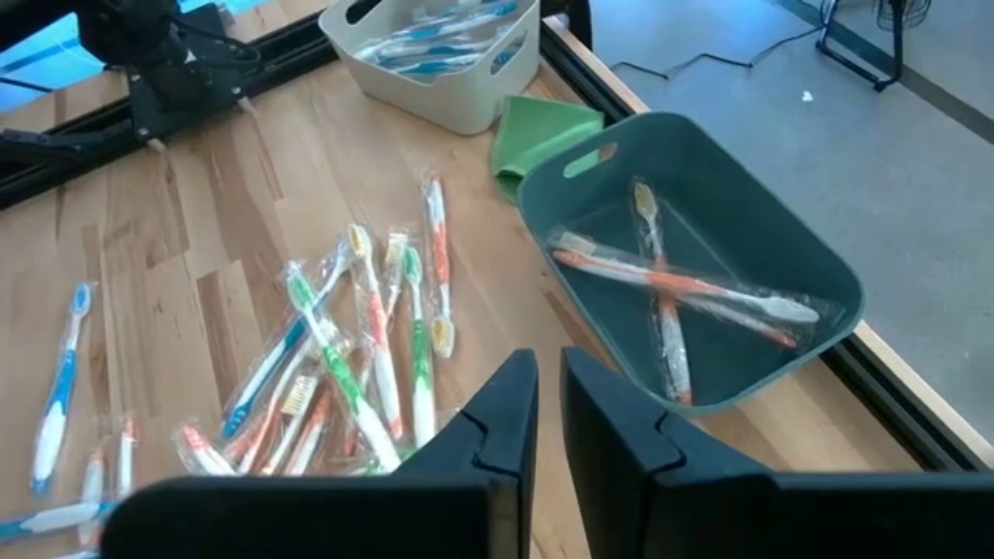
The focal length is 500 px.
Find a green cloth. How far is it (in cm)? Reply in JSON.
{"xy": [547, 124], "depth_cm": 47.0}
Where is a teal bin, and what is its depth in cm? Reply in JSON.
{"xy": [736, 238], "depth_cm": 36.2}
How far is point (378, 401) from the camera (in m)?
0.36
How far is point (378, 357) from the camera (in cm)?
37.2
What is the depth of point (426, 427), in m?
0.35
